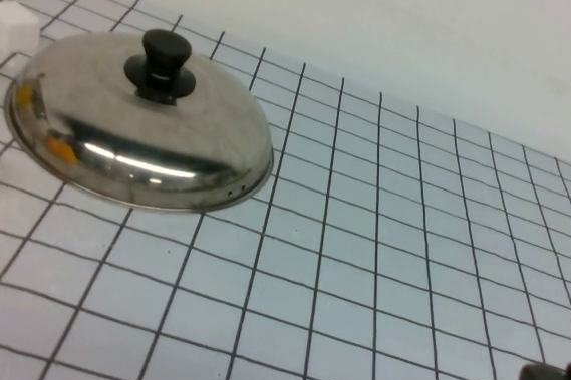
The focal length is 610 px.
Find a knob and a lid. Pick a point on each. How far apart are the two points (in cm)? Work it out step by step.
Knob: at (159, 74), depth ~ 49.1 cm
Lid: at (136, 121), depth ~ 46.7 cm
Difference in the image plane ~ 4.4 cm
Depth difference = 49.1 - 46.7 = 2.4 cm
Total distance = sqrt(difference in the image plane**2 + depth difference**2) = sqrt(4.4**2 + 2.4**2) = 5.0 cm
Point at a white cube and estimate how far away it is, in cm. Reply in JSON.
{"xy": [18, 22], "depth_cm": 52.9}
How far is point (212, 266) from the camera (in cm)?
45.3
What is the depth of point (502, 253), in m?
0.617
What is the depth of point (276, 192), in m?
0.543
